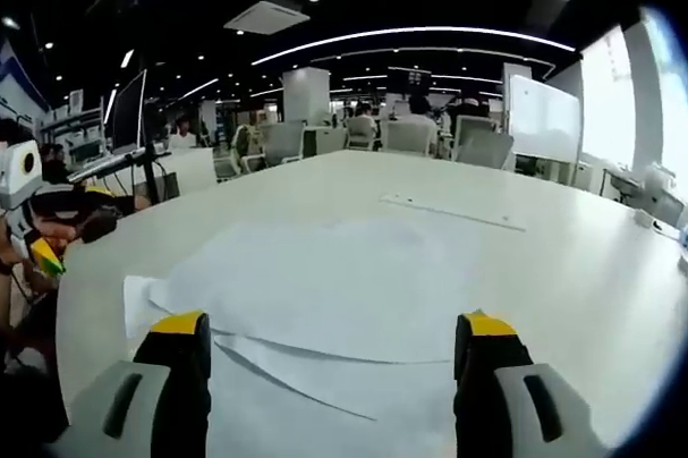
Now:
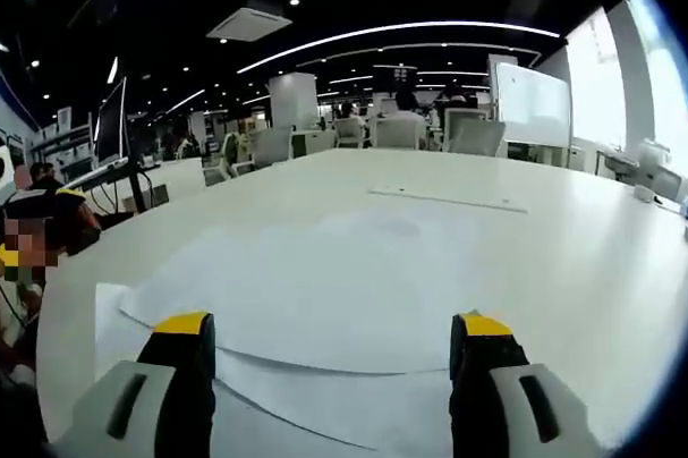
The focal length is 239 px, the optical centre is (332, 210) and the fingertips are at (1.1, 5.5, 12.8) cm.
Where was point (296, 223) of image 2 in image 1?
[311, 227]
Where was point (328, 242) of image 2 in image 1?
[341, 246]
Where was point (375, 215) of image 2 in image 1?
[385, 222]
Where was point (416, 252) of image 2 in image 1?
[422, 259]
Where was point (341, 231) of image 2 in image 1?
[352, 236]
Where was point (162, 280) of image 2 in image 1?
[185, 273]
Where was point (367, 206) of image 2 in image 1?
[377, 213]
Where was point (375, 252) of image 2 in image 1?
[385, 258]
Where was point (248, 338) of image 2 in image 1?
[274, 328]
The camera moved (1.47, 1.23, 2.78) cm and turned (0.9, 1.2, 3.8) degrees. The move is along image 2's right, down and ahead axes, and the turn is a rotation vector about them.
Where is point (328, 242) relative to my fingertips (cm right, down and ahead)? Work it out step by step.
Match in image 1: (341, 246)
Lens distortion: too large to triangulate
Depth by eye ~ 27.2 cm
Right of the camera = (x - centre x) * depth / focal length = (328 - 332) * 27.2 / 239 = -0.5 cm
Down from the camera = (y - centre y) * depth / focal length = (242 - 210) * 27.2 / 239 = 3.6 cm
From the fingertips = (right, down, depth) - fingertips = (-0.5, 3.6, 27.2) - (1.1, 5.5, 12.8) = (-1.6, -1.9, 14.4) cm
Is that point where the fingertips would close? no
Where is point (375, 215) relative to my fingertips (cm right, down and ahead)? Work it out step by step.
Match in image 1: (385, 222)
Lens distortion: small
Without the rotation = (385, 222) rotated by (-0.9, -1.2, -3.8) degrees = (381, 222)
Parallax in y = 222 - 215 = 7 px, too small to triangulate
Depth by eye ~ 33.0 cm
Right of the camera = (x - centre x) * depth / focal length = (375 - 332) * 33.0 / 239 = 5.9 cm
Down from the camera = (y - centre y) * depth / focal length = (215 - 210) * 33.0 / 239 = 0.7 cm
From the fingertips = (right, down, depth) - fingertips = (5.9, 0.7, 33.0) - (1.1, 5.5, 12.8) = (4.8, -4.8, 20.2) cm
Is that point where the fingertips would close? no
